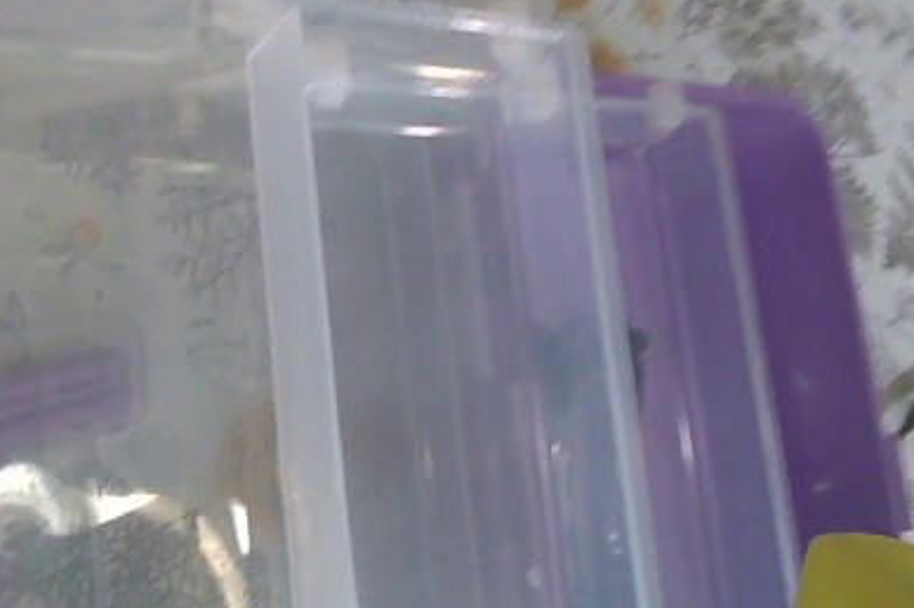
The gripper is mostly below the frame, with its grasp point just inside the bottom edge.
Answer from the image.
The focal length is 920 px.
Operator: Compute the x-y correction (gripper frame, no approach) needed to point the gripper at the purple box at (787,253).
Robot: right: 16.3 cm, down: 7.1 cm
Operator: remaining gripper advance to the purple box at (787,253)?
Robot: 22.5 cm
